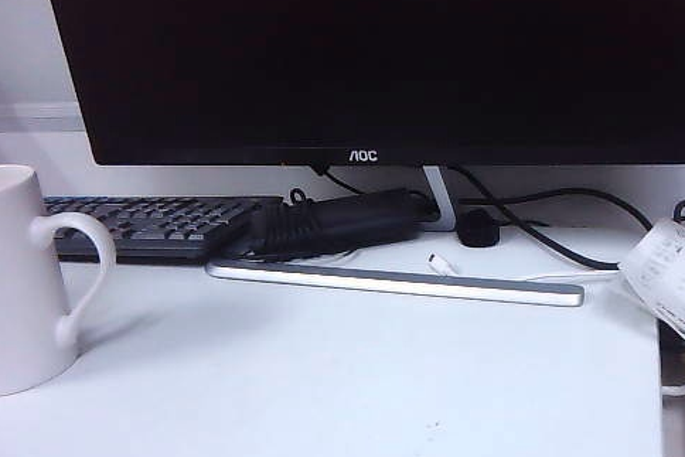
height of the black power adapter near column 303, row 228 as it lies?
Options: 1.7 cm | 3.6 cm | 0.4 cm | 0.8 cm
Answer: 3.6 cm
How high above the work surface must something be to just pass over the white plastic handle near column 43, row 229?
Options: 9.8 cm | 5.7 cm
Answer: 9.8 cm
